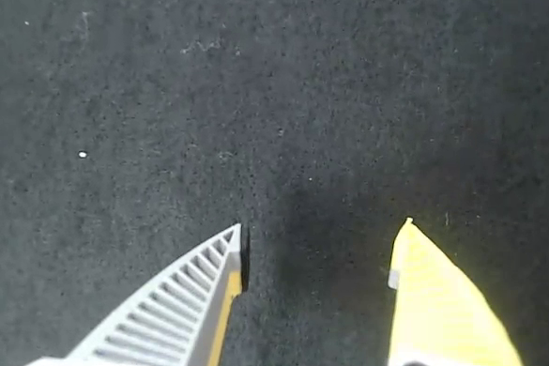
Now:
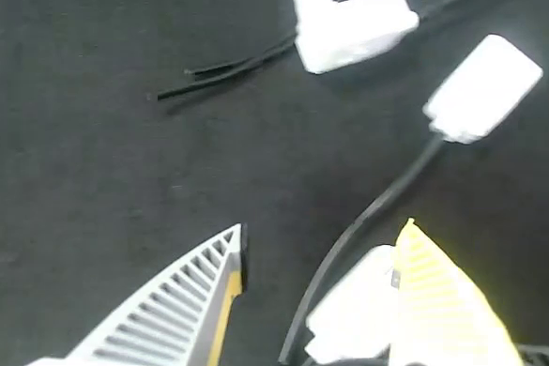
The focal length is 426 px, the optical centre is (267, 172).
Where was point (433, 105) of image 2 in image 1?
out of view
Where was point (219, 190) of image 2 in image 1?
[507, 4]
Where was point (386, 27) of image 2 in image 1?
out of view
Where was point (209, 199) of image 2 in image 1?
[490, 15]
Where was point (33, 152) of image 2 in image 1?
out of view
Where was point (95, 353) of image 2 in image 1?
on the gripper
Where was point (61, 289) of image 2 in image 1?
[268, 96]
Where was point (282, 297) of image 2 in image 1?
out of view
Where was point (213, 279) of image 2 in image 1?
on the gripper
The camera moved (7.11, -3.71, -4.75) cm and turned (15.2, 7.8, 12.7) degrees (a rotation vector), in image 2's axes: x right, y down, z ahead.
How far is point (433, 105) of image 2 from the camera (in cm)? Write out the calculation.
Match in image 1: out of view, so can't triangulate
Depth by eye ≈ 20.9 cm
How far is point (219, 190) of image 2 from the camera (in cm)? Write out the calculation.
Match in image 1: (507, 4)
Lens distortion: small
With the camera's turn undone = (507, 4) rotated by (-15.2, -7.8, -12.7) degrees = (397, 94)
Shift in x = 397 − 219 = 178 px
Pixels from centre = 397 − 267 = 130 px
Depth = (focal length × move right − pixels from centre × move ahead) ÷ shift = (426 × 7.11 − 130 × (-4.75)) ÷ 178 = (3028.86 − (-617.5)) ÷ 178 = 3646.36 ÷ 178 = 20.5 cm
